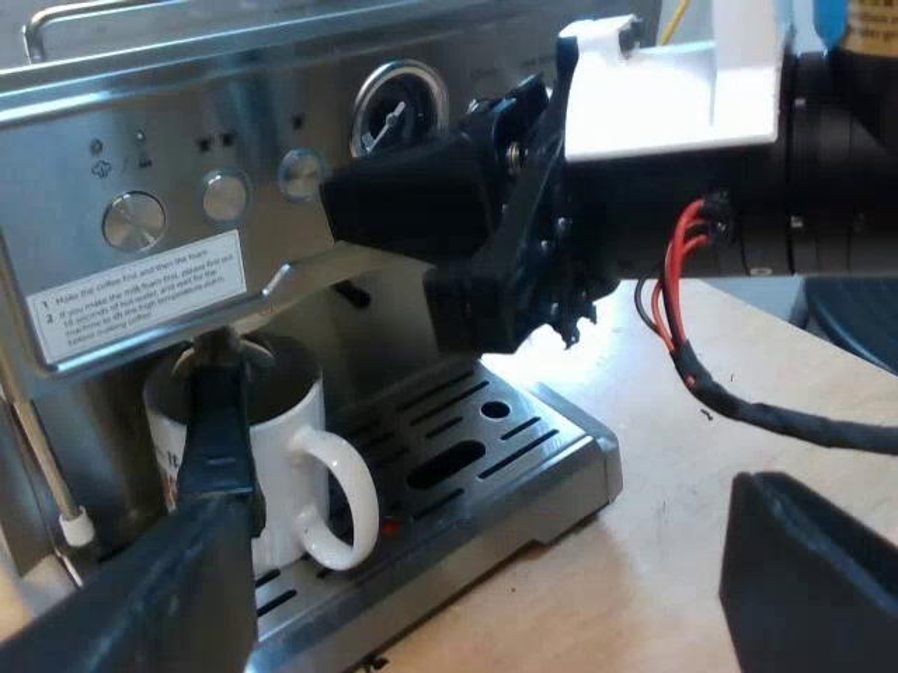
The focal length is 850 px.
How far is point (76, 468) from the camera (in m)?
0.400
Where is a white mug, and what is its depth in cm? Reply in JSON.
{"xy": [295, 452], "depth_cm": 38.5}
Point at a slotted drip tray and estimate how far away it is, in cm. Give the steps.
Position in the image: (484, 473)
Opposite edges: (343, 415), (456, 593)
Size in pixels = √((456 - 343)² + (593 - 415)²) = 211 px
True size ≈ 12.9 cm
Depth = focal length × true size / size in pixels = 850 × 12.9 / 211 = 52.0 cm
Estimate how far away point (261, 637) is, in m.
0.394
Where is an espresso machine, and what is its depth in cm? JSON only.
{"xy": [176, 129], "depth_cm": 25.5}
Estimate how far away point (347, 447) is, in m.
0.379
